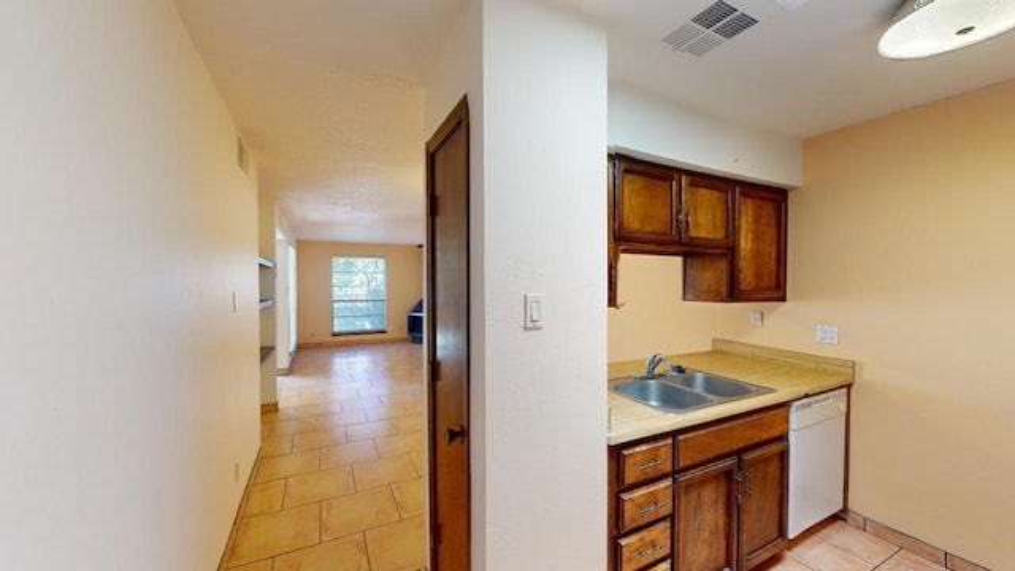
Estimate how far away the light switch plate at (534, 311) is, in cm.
132.4
